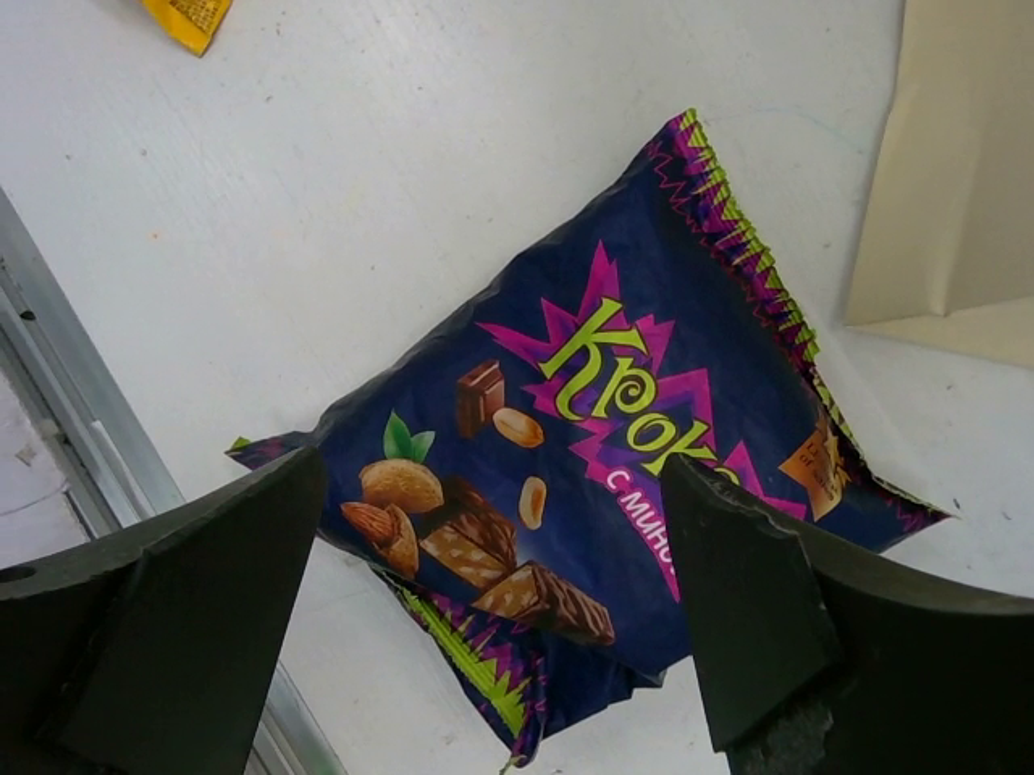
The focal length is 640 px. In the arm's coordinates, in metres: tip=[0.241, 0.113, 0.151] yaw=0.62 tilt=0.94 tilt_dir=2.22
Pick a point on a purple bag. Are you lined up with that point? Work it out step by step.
Purple bag: at (614, 436)
Where the gripper would land, going straight down: (507, 455)
Error right in the image ≈ 0.038 m
Error up in the image ≈ 0.006 m
Image right, in the arm's axes = (cos(yaw), sin(yaw)) = (cos(0.62), sin(0.62)) = (0.814, 0.581)
Image up, in the arm's axes = (-sin(yaw), cos(yaw)) = (-0.581, 0.814)
Move = error right × image right + error up × image up = 0.038 × (0.814, 0.581) + 0.006 × (-0.581, 0.814) = (0.027, 0.027) m
Target = tip + move = (0.241, 0.113) + (0.027, 0.027) = (0.268, 0.140) m
Distance to move = √(0.027² + 0.027²) = 0.038 m
Lined up (within 0.02 m)? 0.038 ≥ 0.02, so no
